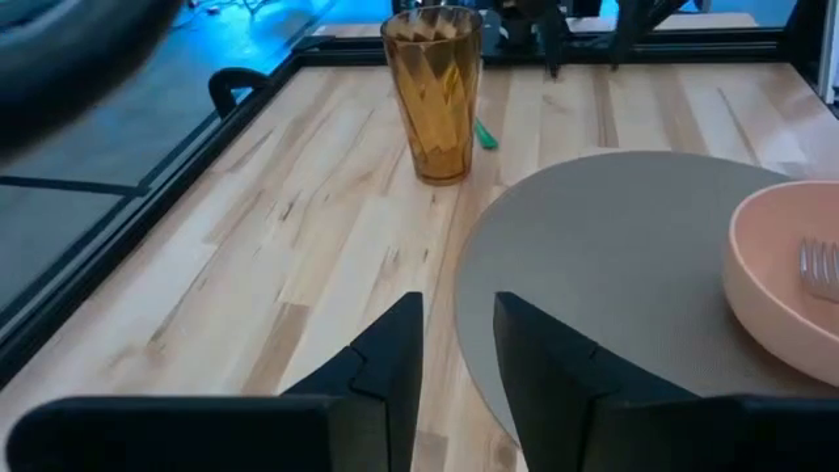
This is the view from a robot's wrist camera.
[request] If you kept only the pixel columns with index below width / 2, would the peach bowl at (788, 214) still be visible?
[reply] No.
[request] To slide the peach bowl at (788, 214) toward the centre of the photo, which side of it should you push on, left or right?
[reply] Right.
